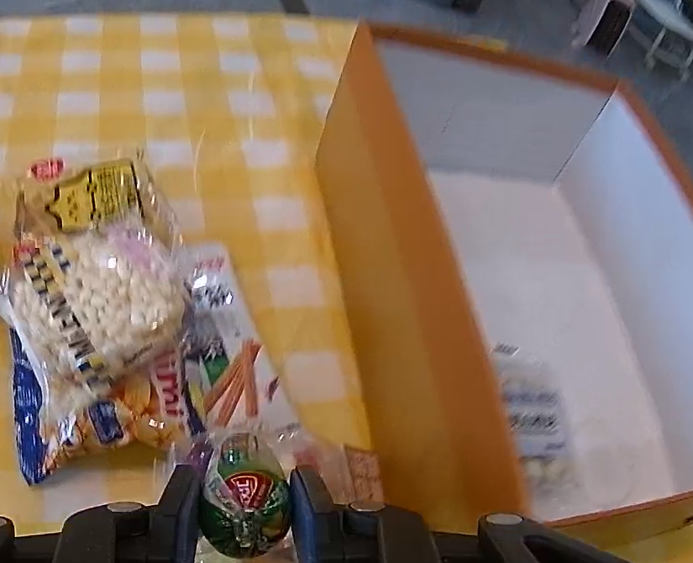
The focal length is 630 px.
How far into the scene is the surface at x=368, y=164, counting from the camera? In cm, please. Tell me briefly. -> Looks like 34.1 cm.
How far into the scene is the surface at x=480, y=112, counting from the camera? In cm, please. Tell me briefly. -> Looks like 42.5 cm.
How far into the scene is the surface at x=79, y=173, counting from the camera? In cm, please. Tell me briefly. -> Looks like 33.3 cm.
